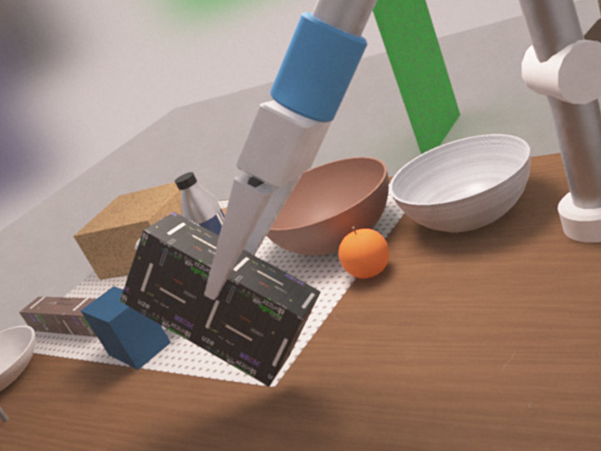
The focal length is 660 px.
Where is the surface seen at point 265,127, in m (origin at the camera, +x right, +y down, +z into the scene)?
(-0.029, -0.081, 0.546)

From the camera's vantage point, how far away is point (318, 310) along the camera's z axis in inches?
31.43

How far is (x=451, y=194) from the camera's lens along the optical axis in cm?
90.3

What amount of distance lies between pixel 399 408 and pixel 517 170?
32.3cm

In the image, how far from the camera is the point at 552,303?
0.648m

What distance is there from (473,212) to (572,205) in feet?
0.350

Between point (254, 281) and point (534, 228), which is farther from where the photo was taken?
point (534, 228)

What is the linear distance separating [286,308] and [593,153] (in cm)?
34.8

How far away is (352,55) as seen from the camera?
547mm

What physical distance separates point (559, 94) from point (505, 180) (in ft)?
0.467

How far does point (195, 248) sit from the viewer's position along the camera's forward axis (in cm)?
63.5

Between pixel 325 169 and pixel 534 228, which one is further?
pixel 325 169

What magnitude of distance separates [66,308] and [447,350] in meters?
0.614

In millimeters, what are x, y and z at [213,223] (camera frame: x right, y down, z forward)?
(-125, -2, 943)

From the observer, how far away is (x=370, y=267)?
2.595 feet

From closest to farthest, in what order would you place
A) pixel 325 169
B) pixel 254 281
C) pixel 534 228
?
1. pixel 254 281
2. pixel 534 228
3. pixel 325 169

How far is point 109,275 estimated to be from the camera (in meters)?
1.145

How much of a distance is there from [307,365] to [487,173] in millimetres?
374

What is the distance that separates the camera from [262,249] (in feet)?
3.315

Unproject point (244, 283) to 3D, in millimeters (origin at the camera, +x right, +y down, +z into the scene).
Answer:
(-52, 54, 615)

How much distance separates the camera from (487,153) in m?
0.888

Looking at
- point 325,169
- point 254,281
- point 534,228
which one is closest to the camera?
point 254,281
